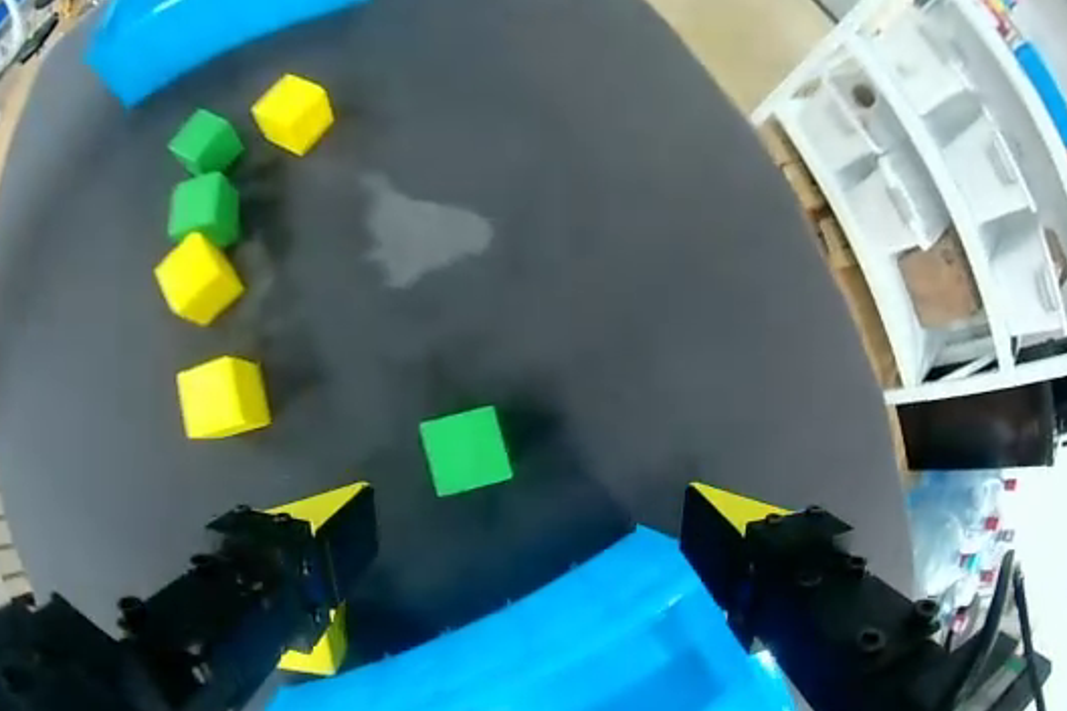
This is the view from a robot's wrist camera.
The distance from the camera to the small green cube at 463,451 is 15.0 cm.
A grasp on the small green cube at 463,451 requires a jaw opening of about 3.0 cm.
